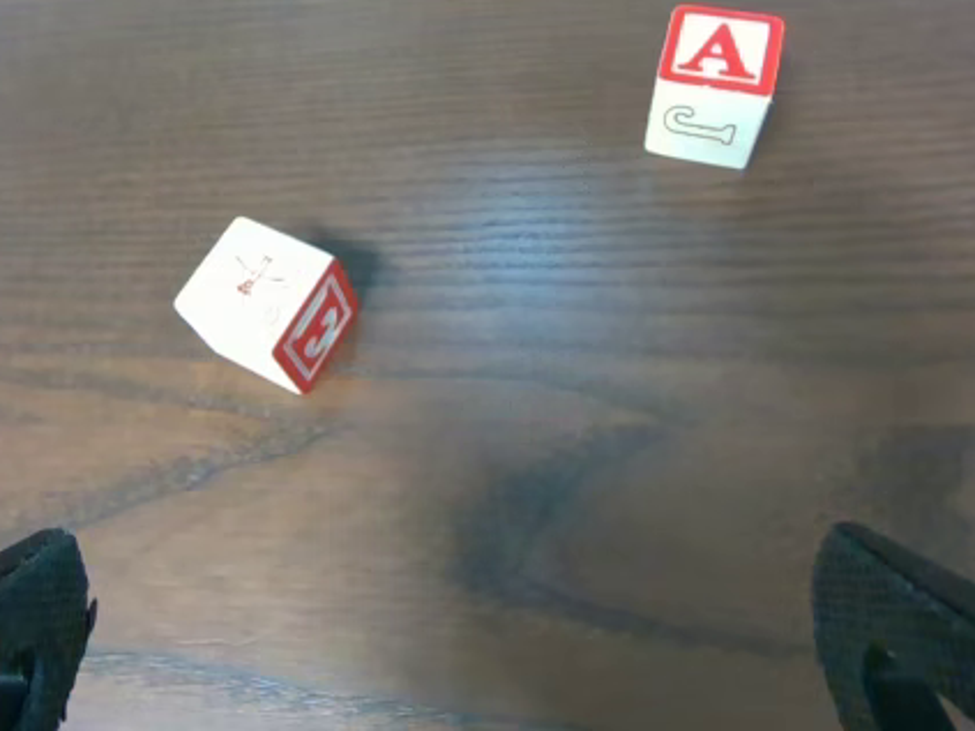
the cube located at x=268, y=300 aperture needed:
0.040 metres
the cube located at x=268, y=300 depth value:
0.181 metres
